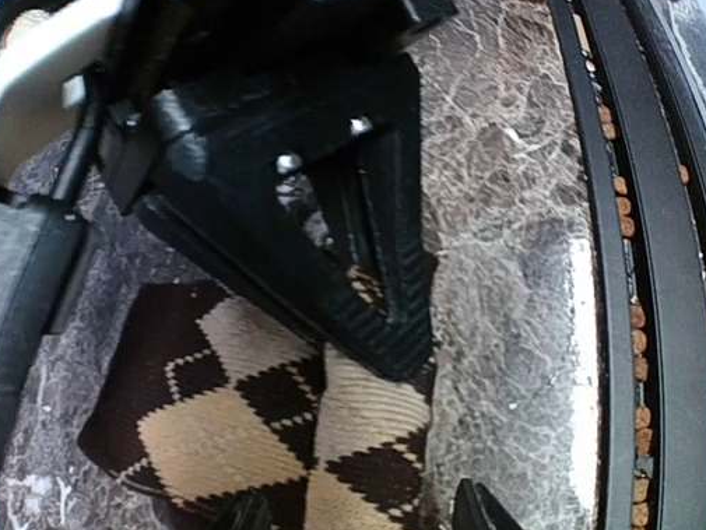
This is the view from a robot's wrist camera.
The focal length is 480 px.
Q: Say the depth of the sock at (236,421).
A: Approximately 12 cm.
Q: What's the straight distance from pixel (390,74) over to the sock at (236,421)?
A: Approximately 10 cm.
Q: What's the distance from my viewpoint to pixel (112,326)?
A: Approximately 17 cm.
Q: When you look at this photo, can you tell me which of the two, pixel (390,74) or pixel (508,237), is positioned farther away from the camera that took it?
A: Pixel (508,237).
